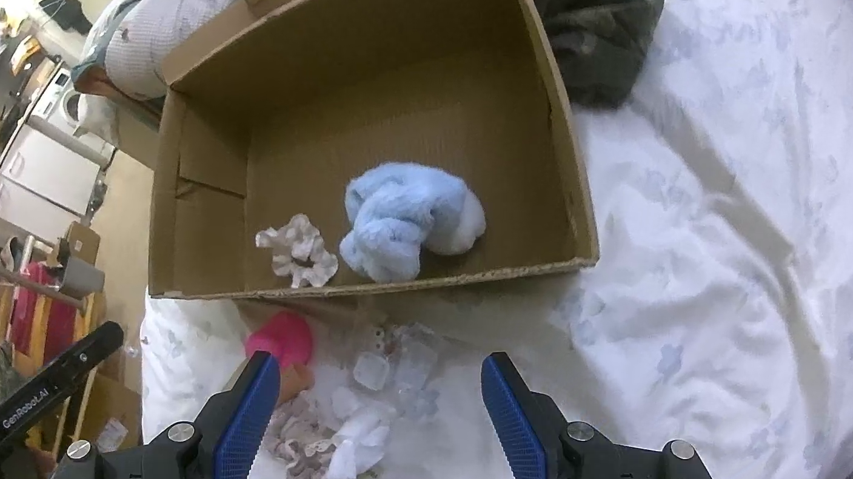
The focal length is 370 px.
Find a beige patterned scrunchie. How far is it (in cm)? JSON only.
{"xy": [299, 250], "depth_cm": 26.8}
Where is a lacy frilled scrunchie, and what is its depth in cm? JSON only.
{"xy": [299, 453], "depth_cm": 22.2}
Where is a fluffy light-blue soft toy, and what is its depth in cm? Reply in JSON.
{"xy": [408, 223], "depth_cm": 18.0}
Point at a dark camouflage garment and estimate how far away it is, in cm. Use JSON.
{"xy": [593, 8], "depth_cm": 18.3}
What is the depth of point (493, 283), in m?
0.20
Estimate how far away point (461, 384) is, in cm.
21.1
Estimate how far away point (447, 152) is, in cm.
24.8
